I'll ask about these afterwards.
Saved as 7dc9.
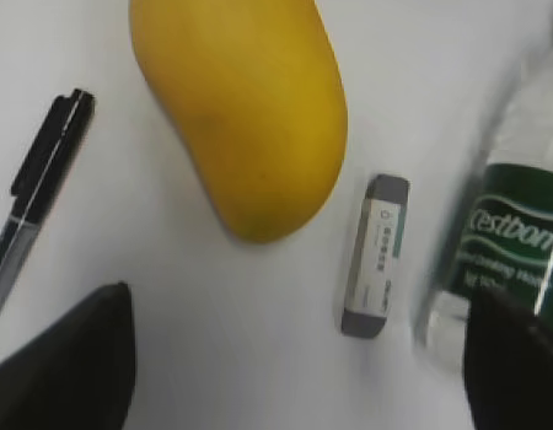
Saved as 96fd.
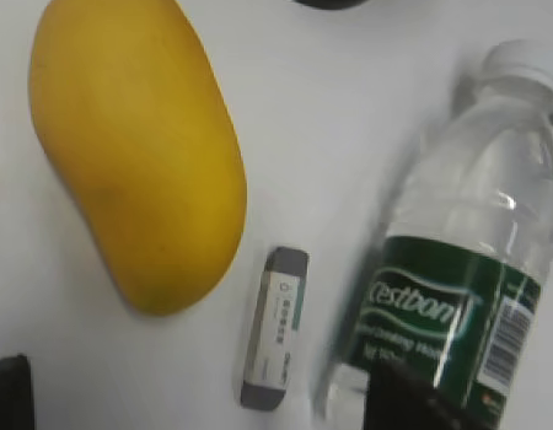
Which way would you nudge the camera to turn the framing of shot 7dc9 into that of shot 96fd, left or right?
right
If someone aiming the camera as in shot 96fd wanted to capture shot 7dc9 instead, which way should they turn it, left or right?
left
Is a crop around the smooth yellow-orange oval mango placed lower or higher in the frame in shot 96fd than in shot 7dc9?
lower
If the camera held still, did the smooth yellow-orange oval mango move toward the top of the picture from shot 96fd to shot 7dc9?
yes
